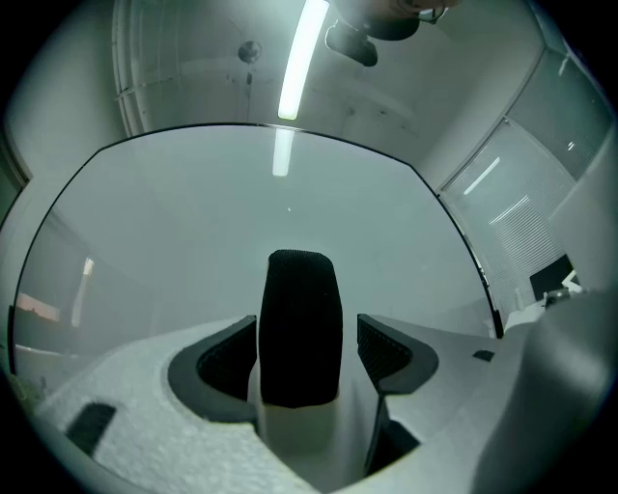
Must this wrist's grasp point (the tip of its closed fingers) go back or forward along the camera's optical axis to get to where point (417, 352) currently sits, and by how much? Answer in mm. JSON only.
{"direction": "back", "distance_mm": 69}

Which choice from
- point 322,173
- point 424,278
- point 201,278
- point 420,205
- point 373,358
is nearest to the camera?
point 373,358

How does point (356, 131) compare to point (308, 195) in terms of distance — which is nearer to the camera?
point (308, 195)

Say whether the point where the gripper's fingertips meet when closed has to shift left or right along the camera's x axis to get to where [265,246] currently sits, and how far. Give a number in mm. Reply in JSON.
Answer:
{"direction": "left", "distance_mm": 52}

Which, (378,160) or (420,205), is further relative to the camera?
(378,160)

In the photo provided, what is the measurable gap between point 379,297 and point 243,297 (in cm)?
13.5

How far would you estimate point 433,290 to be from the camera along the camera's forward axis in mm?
171

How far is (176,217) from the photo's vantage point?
12.6cm

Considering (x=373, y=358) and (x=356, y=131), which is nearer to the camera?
(x=373, y=358)

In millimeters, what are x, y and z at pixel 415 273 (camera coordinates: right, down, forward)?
(147, 38, 176)

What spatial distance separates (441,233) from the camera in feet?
0.856

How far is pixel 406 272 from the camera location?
0.565 feet

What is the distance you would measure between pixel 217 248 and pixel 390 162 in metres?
0.489

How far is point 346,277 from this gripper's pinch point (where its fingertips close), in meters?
0.051

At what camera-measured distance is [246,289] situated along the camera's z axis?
11.5 cm

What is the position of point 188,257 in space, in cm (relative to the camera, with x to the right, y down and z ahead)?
(-11.3, 1.0, 11.3)

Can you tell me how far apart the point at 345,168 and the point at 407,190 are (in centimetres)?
17.7

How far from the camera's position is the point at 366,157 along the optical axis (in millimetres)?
331

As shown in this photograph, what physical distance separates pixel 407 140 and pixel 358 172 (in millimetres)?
2485

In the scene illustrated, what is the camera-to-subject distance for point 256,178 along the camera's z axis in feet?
0.606

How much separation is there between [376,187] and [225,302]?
0.297 metres

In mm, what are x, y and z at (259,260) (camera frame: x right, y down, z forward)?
(-47, 13, 131)

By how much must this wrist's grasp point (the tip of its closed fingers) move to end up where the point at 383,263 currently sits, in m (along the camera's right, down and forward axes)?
(0.083, -0.031, 0.059)

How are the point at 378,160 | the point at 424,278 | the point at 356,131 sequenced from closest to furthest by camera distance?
the point at 424,278, the point at 378,160, the point at 356,131

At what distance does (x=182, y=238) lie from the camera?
4.66 inches

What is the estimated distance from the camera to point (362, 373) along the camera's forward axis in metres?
0.101

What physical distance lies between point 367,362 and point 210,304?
12.0cm
